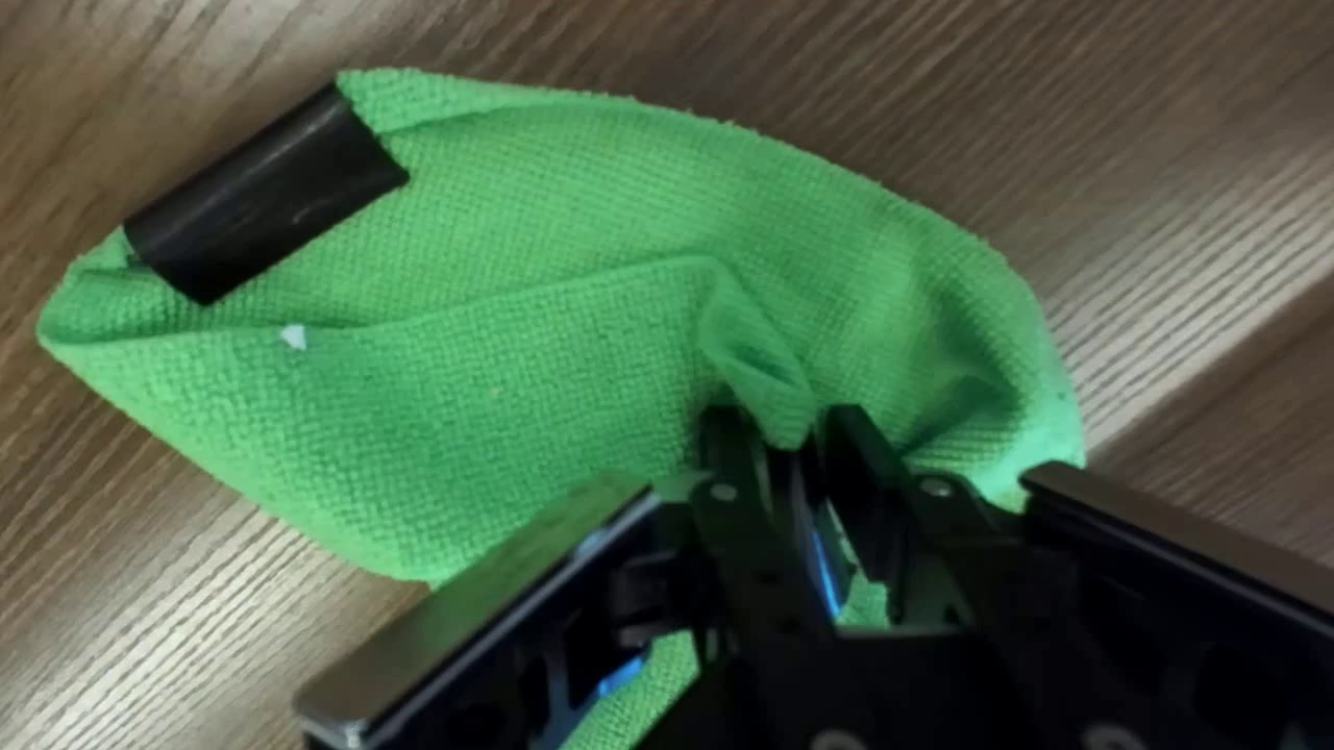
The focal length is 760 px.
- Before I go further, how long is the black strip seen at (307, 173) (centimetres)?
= 5.0
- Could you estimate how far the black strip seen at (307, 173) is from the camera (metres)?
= 0.149
